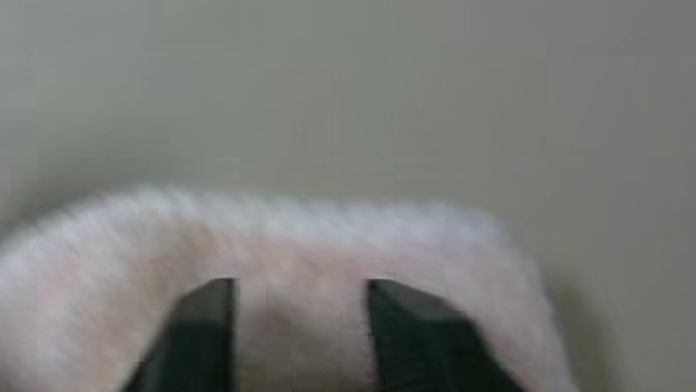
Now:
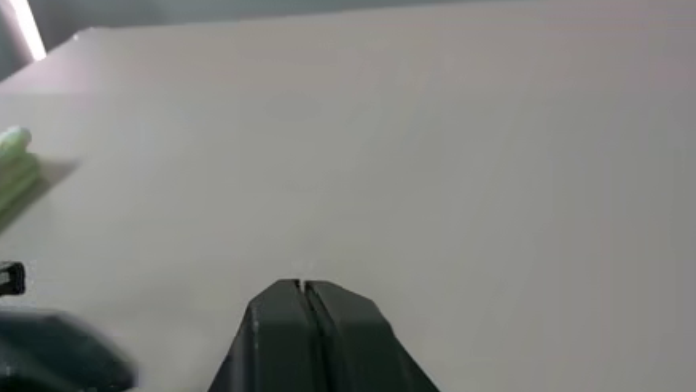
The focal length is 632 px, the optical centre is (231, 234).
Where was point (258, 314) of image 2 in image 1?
on the gripper
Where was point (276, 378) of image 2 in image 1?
on the gripper
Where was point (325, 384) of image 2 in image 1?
on the gripper
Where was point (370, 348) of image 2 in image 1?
on the gripper
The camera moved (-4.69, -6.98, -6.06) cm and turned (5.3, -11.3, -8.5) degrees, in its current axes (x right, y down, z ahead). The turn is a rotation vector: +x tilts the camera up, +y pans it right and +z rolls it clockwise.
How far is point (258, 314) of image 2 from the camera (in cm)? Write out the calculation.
Same point in image 1: it moves with the camera, so can't triangulate
Depth by eye ≈ 7.8 cm
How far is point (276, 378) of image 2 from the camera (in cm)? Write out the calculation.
Same point in image 1: it moves with the camera, so can't triangulate
Depth by eye ≈ 6.7 cm
